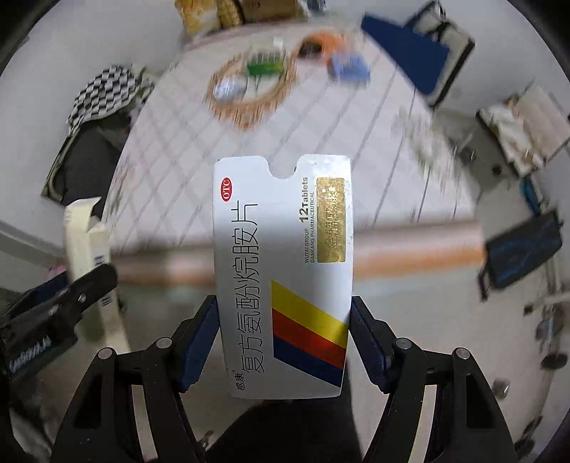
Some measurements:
Do you know how wide the white box at (x=285, y=278) is? Report lengths in millimeters. Answer in JSON.
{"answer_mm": 68}

Let me know the depth of the white box at (x=285, y=278). Report lengths in millimeters. Answer in JSON.
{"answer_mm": 105}

